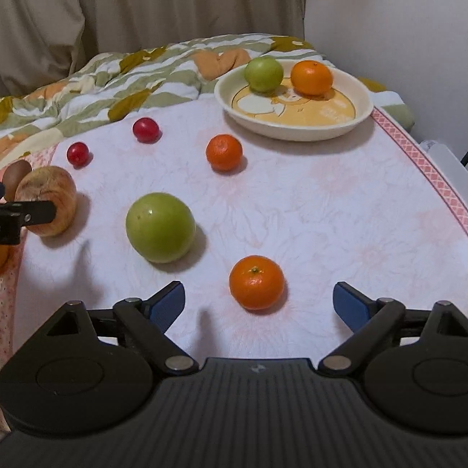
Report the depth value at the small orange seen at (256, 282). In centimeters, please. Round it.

17 cm

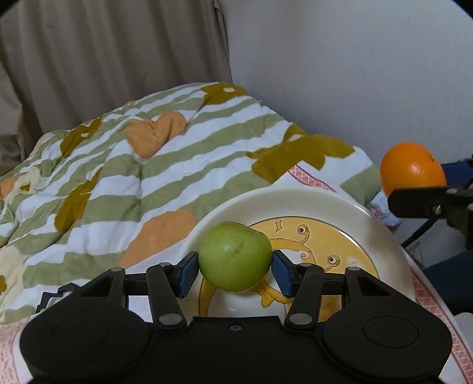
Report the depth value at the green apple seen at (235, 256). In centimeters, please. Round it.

13 cm

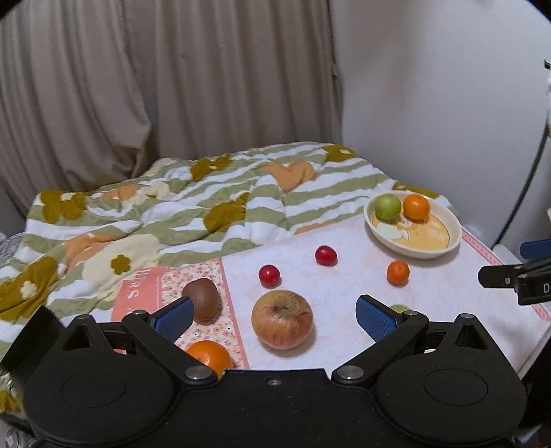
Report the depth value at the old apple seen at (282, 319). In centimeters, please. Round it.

27 cm

